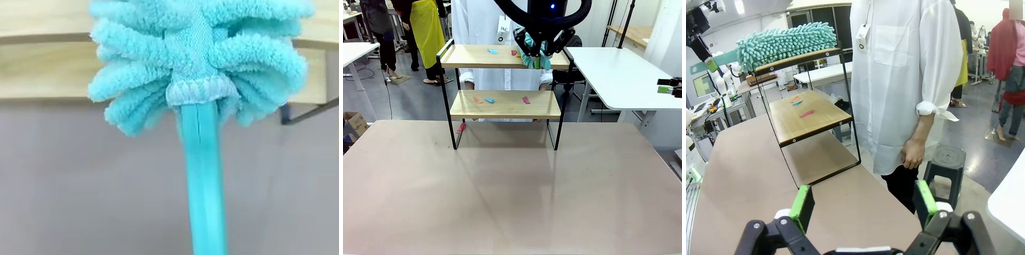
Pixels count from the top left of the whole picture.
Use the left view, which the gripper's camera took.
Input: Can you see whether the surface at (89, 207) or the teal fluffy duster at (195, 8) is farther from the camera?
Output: the surface at (89, 207)
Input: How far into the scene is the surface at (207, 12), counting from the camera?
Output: around 113 millimetres
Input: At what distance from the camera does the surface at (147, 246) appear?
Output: around 516 millimetres
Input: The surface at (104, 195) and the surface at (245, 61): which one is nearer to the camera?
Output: the surface at (245, 61)
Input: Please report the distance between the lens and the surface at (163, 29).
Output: around 114 millimetres
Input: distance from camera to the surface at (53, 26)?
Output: around 190 millimetres
